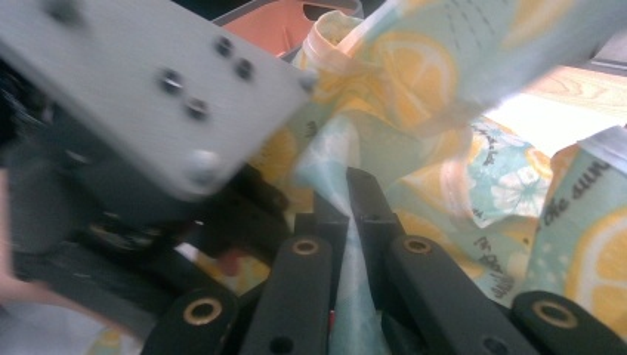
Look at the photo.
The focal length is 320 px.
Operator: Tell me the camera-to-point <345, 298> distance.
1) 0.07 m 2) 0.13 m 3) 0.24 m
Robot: 1)
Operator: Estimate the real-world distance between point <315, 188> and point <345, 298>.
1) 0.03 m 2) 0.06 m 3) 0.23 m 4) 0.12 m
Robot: 1)
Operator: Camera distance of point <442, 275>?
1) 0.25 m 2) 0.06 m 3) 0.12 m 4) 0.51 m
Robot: 2)
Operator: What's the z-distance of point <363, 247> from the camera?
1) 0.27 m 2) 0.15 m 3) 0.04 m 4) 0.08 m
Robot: 4)
